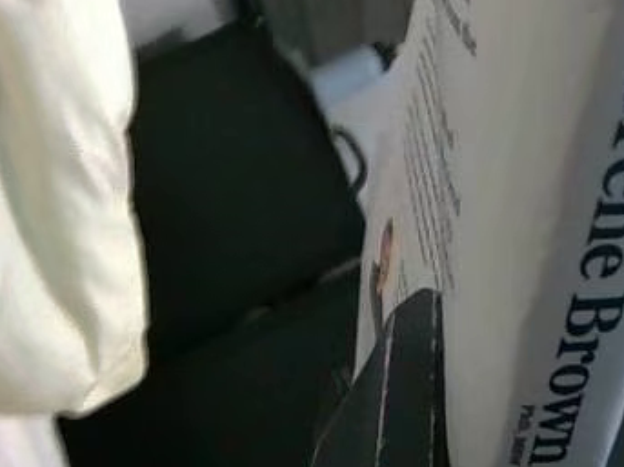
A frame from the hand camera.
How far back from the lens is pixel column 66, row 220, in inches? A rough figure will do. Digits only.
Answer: 18
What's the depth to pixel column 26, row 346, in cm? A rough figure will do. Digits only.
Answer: 46
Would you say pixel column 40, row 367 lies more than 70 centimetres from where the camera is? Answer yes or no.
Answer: No
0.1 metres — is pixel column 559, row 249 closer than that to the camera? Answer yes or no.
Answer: Yes
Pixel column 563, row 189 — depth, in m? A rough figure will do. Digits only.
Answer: 0.06
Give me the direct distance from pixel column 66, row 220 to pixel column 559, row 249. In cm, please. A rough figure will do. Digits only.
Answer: 44
